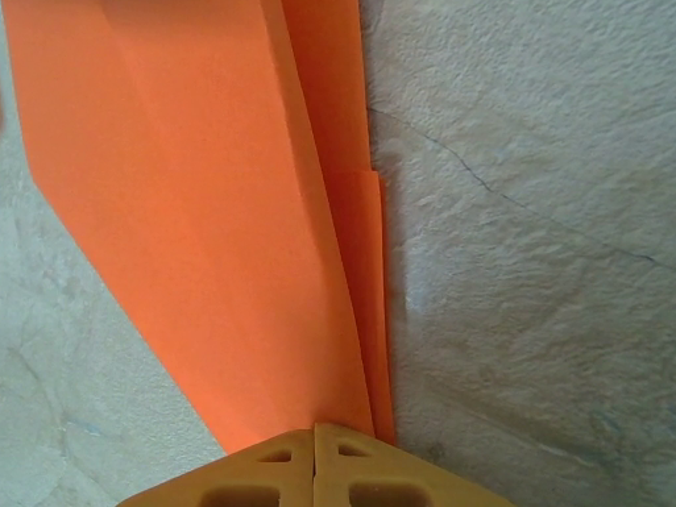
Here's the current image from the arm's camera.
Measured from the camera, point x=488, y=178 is 3 inches away.
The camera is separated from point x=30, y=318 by 6 inches.
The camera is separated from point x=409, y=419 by 3 inches.
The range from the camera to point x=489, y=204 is 3 inches.
